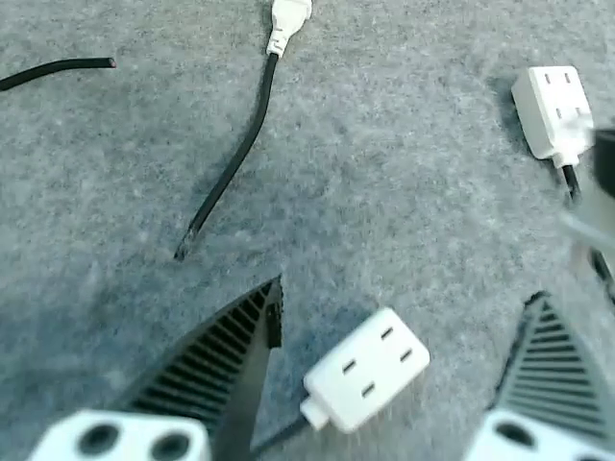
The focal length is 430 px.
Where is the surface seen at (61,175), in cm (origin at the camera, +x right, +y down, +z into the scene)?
(-12.1, -2.7, 21.5)

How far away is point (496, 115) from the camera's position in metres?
0.197

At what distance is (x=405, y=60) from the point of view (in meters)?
0.215

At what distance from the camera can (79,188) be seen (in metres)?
0.211

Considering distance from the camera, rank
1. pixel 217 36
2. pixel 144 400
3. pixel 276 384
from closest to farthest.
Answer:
pixel 144 400
pixel 276 384
pixel 217 36

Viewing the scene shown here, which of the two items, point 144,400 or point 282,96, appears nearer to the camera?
point 144,400

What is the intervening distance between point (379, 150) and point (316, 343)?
0.090 m

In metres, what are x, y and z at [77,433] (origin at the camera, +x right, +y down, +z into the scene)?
(-0.039, 0.034, 0.073)

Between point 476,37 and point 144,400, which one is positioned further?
point 476,37

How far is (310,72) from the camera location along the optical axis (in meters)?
0.219

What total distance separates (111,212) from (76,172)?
32 millimetres

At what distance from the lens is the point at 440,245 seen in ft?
0.583

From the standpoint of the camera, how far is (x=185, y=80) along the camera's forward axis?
0.743 ft

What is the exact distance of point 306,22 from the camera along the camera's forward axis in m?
0.232

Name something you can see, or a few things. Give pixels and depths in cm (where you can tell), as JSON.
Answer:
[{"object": "loose white plug", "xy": [287, 18], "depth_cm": 23.4}, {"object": "white outlet socket", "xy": [365, 382]}]

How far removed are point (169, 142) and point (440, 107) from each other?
13.1cm

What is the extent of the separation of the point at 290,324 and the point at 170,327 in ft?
0.167

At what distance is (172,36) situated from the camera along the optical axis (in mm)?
239
